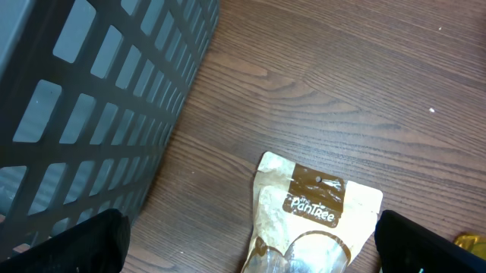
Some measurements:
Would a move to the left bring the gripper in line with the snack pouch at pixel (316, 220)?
no
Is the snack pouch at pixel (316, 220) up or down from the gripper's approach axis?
down
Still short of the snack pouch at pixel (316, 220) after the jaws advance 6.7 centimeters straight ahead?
yes
